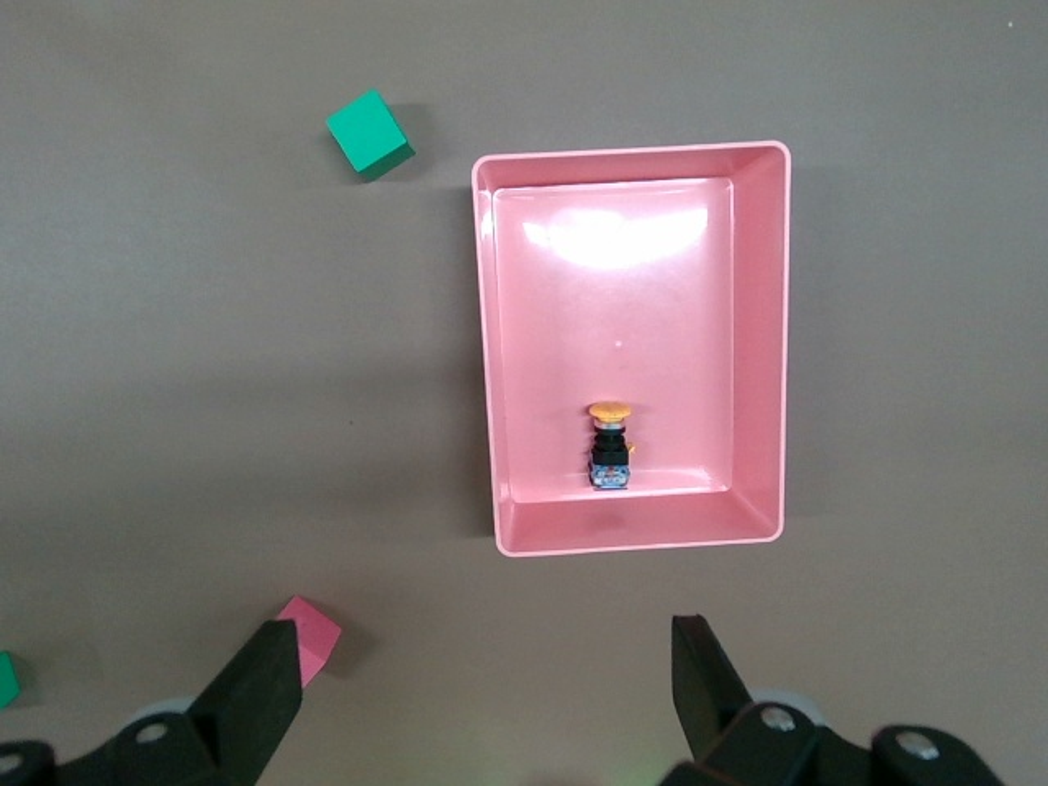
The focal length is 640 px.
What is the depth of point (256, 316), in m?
0.587
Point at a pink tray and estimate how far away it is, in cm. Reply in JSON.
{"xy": [634, 266], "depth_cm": 58.1}
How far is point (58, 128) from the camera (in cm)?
55.2
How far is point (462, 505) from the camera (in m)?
0.626
